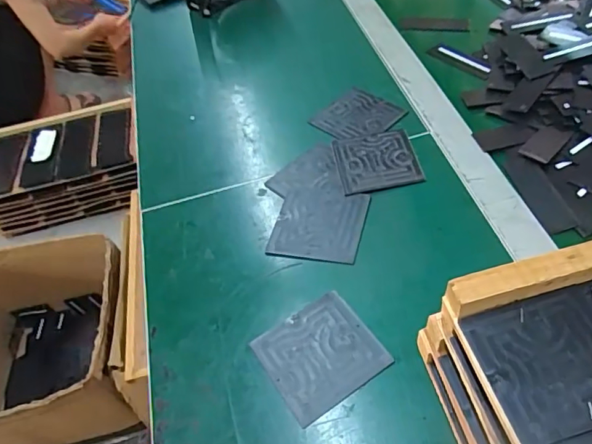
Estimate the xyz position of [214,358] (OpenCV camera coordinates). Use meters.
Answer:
(-0.061, 0.104, 0.365)

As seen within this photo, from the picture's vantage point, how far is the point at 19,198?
144.7 centimetres

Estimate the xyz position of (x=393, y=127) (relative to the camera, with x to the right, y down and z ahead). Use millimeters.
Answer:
(105, -100, 499)

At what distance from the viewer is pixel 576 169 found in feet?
1.397

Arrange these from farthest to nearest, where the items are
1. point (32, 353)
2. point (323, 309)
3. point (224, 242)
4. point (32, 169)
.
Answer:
point (32, 169) > point (32, 353) > point (224, 242) > point (323, 309)

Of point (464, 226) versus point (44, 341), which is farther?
point (44, 341)

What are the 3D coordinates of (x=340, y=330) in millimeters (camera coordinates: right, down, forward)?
(35, 84, 357)

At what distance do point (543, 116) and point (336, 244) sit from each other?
0.882 ft

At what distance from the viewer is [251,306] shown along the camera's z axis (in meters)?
0.390

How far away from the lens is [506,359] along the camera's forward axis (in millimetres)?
244

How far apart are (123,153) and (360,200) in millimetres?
1165

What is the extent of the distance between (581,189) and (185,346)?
37.4cm

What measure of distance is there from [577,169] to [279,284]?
304 millimetres

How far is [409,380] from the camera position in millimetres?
321

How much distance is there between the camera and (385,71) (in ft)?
1.807

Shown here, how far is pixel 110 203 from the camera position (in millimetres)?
1491

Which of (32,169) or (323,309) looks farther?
(32,169)

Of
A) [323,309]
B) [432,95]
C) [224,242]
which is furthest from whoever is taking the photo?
[432,95]

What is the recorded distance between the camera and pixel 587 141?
0.443m

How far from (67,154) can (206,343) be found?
1.295 m

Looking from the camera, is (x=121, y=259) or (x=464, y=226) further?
(x=121, y=259)

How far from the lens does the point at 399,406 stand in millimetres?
311

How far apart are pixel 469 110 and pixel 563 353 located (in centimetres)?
33.2
